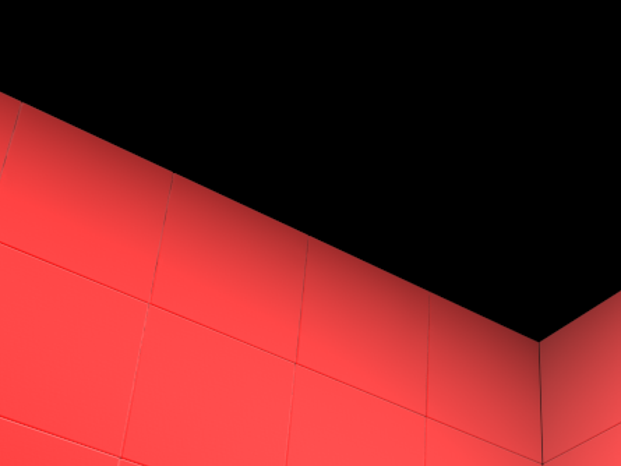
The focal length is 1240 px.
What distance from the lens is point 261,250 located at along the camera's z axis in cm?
392

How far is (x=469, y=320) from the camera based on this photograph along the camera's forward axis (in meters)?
4.31

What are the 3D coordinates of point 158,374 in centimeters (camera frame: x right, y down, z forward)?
(-43, 40, 347)

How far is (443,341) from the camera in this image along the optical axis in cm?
418

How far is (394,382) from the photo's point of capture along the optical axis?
13.0 feet

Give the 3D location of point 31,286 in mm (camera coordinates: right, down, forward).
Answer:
(-756, 148, 3387)

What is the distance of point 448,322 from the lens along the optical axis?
4243 mm

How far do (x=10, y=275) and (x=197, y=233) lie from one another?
650mm

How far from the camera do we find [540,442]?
165 inches

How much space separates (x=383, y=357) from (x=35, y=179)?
1228 millimetres

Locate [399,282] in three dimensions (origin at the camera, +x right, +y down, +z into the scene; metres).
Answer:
(0.30, 0.17, 4.20)

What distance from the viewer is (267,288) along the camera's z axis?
3857 millimetres

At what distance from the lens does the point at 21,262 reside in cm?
341

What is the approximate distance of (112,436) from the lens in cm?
329

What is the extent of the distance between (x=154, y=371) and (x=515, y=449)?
134 centimetres
